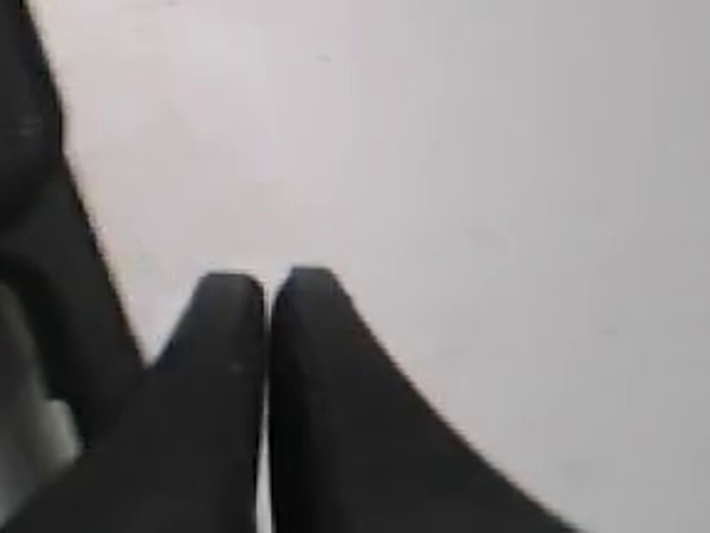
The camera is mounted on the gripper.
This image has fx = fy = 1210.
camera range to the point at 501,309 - 10.4 inches
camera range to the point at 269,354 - 4.2 inches
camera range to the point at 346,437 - 3.4 inches
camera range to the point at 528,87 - 10.6 inches
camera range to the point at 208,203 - 9.3 inches
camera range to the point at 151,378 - 3.7 inches
